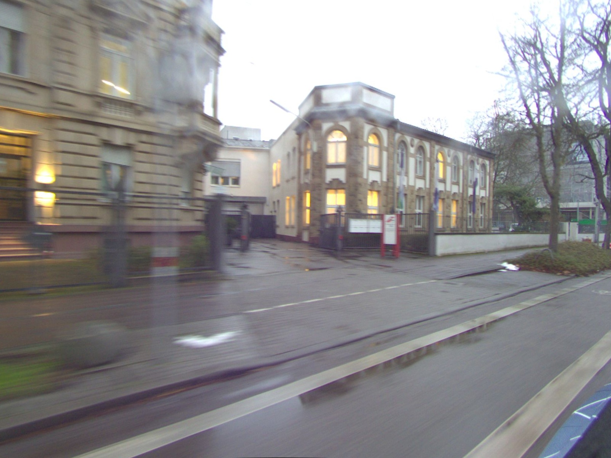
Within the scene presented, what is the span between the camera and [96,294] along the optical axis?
7147 millimetres

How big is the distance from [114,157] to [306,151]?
14.8 m

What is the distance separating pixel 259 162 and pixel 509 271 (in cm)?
2854

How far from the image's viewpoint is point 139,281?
8.07m

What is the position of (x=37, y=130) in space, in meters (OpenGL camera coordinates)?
(-8.55, 3.03, -11.59)

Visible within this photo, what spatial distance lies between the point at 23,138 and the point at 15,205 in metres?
2.31

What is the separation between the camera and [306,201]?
1027 inches

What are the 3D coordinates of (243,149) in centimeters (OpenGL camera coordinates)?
(-630, 777, -3793)

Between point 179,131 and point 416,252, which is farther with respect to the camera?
point 416,252

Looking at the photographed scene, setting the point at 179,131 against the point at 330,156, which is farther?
the point at 330,156

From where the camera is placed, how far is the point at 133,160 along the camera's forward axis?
538 inches

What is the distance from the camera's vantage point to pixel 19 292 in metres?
6.95

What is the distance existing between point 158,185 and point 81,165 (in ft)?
8.91

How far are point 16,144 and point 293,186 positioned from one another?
18803 millimetres

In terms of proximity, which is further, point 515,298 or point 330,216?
point 330,216

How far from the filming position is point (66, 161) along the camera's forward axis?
11993 mm

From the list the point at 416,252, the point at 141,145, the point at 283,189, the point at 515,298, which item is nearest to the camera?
the point at 515,298

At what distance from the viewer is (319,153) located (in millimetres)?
23266

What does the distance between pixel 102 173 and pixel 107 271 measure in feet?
23.8

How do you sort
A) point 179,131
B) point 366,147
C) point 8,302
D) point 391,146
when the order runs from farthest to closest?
point 391,146
point 366,147
point 8,302
point 179,131

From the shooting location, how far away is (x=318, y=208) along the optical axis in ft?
76.5

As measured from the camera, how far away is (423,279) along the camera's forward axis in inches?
427

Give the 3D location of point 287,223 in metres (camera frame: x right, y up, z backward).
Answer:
(-1.49, 0.45, -31.48)
